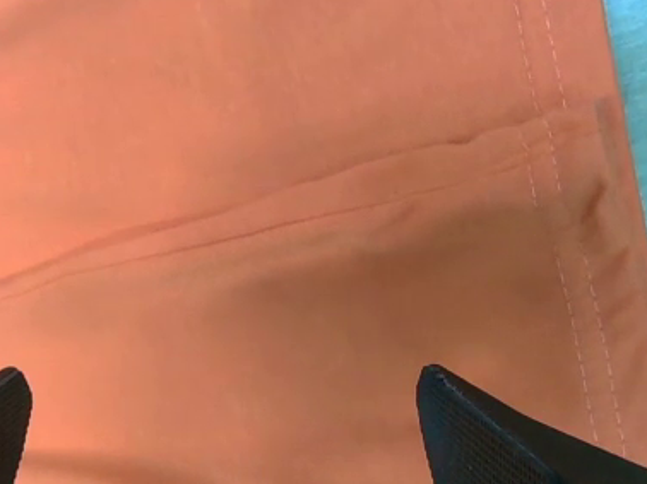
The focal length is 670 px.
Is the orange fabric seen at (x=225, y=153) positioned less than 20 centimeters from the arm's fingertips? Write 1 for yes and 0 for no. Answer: 1
